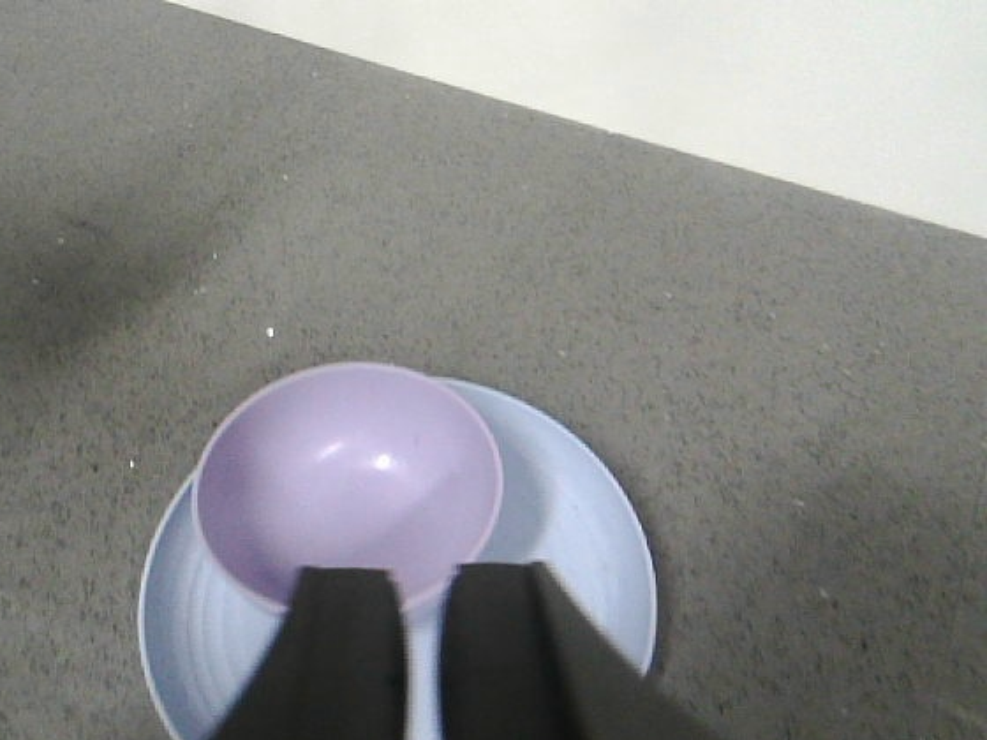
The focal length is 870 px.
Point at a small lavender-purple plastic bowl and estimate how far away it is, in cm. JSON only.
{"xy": [355, 462], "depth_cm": 42.9}
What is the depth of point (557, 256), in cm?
55.2
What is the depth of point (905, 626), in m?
0.394
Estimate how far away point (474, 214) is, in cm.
57.9
